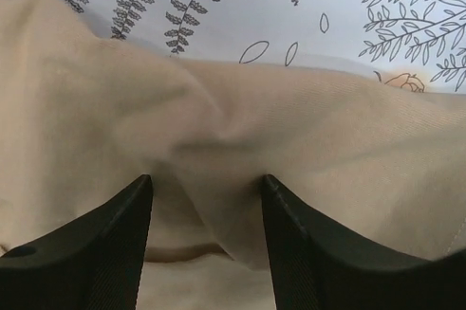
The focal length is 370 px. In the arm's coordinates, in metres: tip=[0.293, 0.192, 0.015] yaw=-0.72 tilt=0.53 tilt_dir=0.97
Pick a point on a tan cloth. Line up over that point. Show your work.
Tan cloth: at (34, 115)
Going straight down, the gripper lands at: (205, 183)
Error right in the image ≈ -0.066 m
Error up in the image ≈ 0.028 m
Image right, in the arm's axes = (cos(yaw), sin(yaw)) = (cos(-0.72), sin(-0.72)) = (0.752, -0.659)
Image up, in the arm's axes = (-sin(yaw), cos(yaw)) = (0.659, 0.752)
Move = error right · image right + error up · image up = -0.066 · (0.752, -0.659) + 0.028 · (0.659, 0.752) = (-0.031, 0.065) m
Goal = tip + move = (0.293, 0.192) + (-0.031, 0.065) = (0.262, 0.257) m
Distance to move = √((-0.031)² + 0.065²) = 0.072 m
Lined up before the move (within 0.02 m)? 0.072 ≥ 0.02, so no
